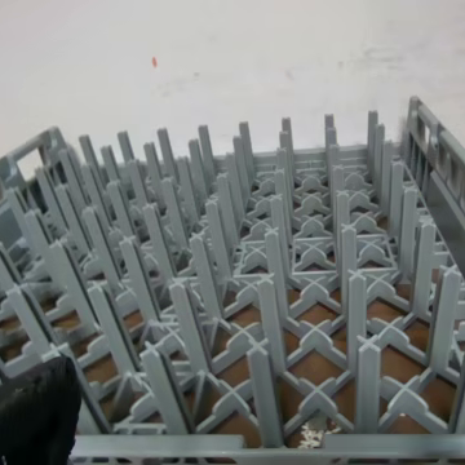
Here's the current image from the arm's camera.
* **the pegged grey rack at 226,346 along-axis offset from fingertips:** 170 mm
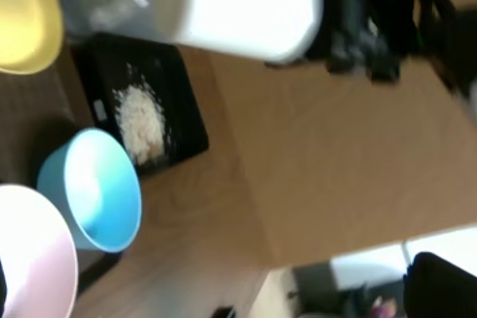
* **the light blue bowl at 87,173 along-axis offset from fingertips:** 315 mm
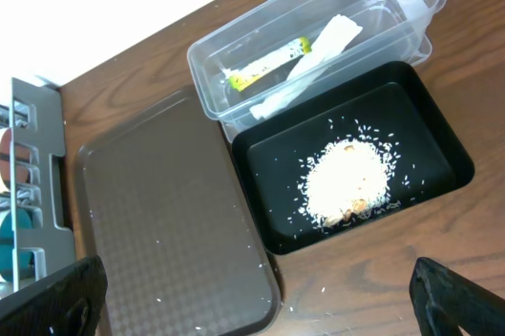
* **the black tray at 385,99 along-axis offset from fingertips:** 373 mm
